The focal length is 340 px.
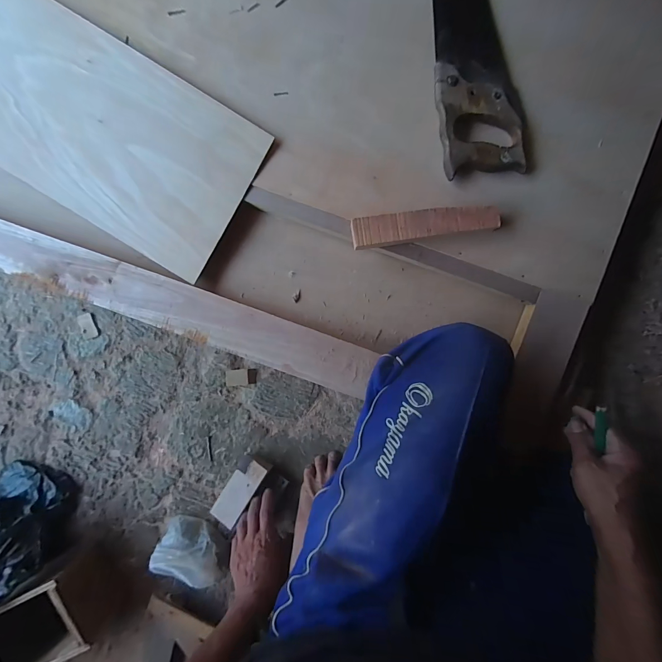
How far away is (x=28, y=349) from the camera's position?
647 millimetres

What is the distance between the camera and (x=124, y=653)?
65.7 centimetres

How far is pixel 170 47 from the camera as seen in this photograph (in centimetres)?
51.5

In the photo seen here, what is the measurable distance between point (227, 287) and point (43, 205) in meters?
0.318

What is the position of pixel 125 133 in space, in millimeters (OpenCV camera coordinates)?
(-315, -302, 520)

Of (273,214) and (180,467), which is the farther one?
(180,467)

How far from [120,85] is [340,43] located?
0.338 m

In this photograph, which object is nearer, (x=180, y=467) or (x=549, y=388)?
(x=549, y=388)

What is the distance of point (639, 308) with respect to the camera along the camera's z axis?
58.7 cm

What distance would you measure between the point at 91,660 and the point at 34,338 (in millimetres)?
627

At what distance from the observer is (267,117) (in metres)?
0.509

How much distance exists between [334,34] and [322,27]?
0.069 feet

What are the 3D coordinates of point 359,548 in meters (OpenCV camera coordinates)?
(0.029, 0.222, 0.347)

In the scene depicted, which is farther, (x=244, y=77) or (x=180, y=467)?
(x=180, y=467)

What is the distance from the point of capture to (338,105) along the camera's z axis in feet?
1.687

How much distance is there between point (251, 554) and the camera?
54.3 cm

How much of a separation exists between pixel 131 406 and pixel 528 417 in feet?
2.241

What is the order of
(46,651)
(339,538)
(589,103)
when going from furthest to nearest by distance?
(46,651), (589,103), (339,538)

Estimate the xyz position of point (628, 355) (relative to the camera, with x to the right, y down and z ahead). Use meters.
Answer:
(0.520, 0.043, 0.595)

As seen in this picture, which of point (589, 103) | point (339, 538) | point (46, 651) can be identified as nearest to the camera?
point (339, 538)

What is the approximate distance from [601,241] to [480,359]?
0.304 metres

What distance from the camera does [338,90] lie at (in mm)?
515

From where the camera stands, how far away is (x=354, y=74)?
0.513 metres
